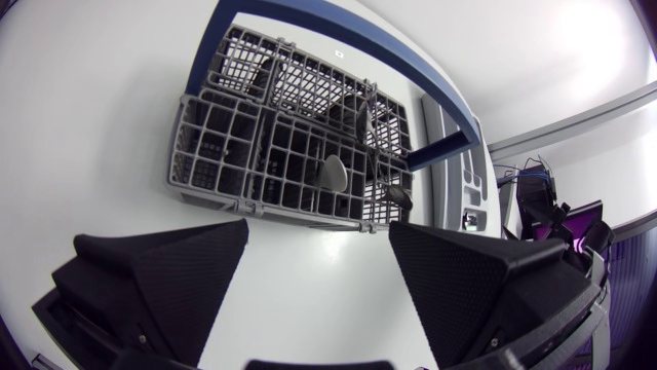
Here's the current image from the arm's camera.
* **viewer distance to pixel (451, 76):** 74.0 cm
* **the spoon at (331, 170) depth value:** 17.0 cm
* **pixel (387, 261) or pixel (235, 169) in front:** pixel (235, 169)
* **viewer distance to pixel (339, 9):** 8.7 cm
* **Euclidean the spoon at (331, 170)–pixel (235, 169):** 6.8 cm
